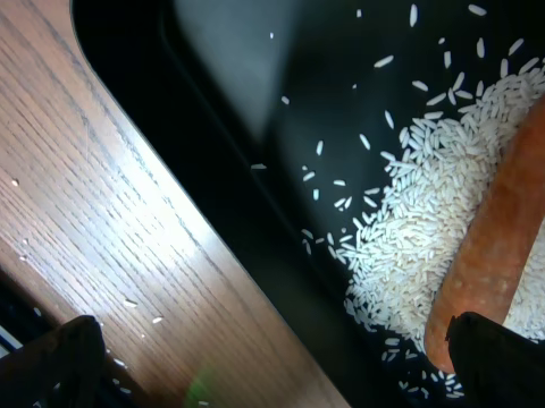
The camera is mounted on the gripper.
Operator: Which vertical adjustment, up or down in the camera picture, aims the jaws straight at the black tray at (195, 71)?
Robot: Up
Operator: Camera distance of the carrot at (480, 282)?
Robot: Roughly 5.7 inches
Operator: Is the carrot rightward of where the gripper currently is? Answer yes or no.
Robot: Yes
Operator: Along the gripper's pointing direction, would the black tray at (195, 71) lie beyond a 1.9 inches advance? Answer yes or no.
Robot: Yes
Operator: Tell me which way, left or right, the TCP should go for the black tray at (195, 71).
Robot: Left
